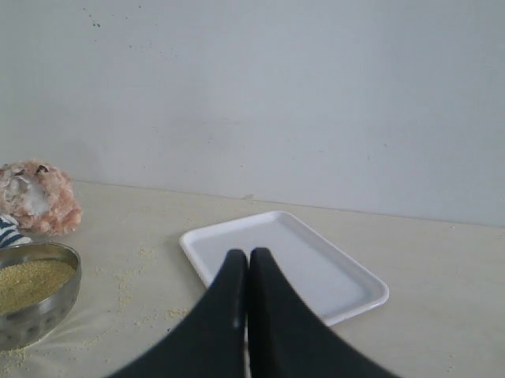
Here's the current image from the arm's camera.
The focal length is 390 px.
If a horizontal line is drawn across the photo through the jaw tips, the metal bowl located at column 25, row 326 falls below it.
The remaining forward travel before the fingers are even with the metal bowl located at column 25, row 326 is 19.5 centimetres.
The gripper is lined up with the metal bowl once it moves 20.8 centimetres to the left and 19.2 centimetres down.
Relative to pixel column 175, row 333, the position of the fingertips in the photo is higher.
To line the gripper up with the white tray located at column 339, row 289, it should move 11.3 centimetres to the right and 23.1 centimetres down.
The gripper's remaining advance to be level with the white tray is 29.7 centimetres.
